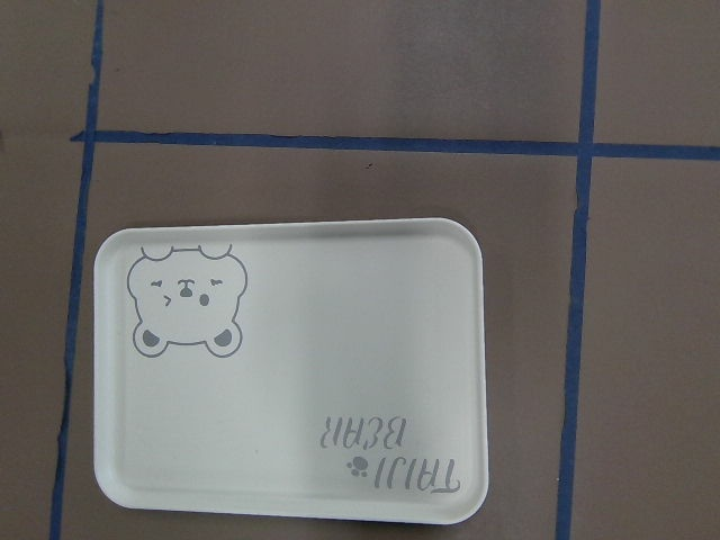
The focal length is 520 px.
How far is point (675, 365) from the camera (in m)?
0.37
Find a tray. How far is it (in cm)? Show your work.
Pixel: (290, 368)
Opposite edges: (95, 371), (484, 371)
Size in pixels = 484 - 95 = 389 px
Physical size ~ 31.3 cm
Depth = focal length * physical size / size in pixels = 520 * 31.3 / 389 = 41.8 cm
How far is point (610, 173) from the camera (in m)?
0.38
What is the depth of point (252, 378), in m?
0.41
